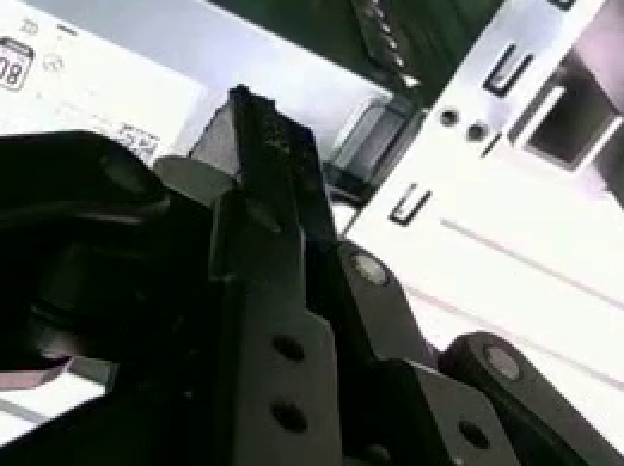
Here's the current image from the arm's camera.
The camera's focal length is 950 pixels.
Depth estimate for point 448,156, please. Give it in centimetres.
21.6

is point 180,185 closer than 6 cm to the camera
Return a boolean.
False

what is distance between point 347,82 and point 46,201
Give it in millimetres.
128

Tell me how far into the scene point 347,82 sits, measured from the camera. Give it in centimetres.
21.9

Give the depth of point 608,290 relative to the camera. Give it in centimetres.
46.0

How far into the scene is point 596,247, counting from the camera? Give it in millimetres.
446

